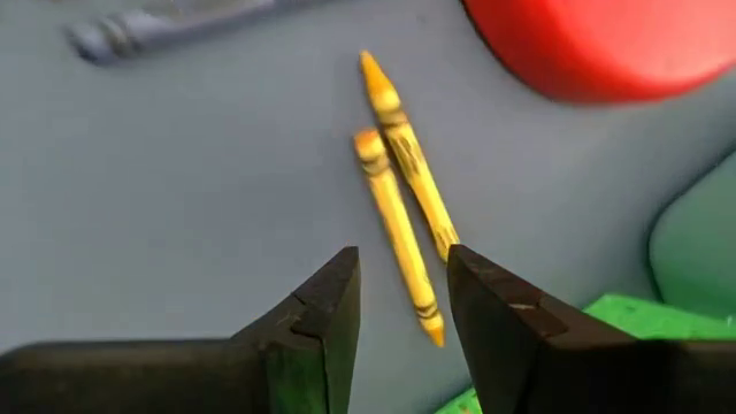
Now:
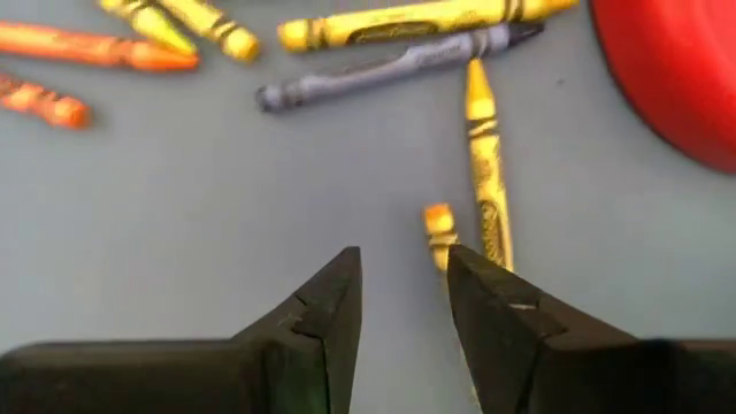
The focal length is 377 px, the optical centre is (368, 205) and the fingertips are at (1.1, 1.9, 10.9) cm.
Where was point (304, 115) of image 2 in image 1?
[143, 62]
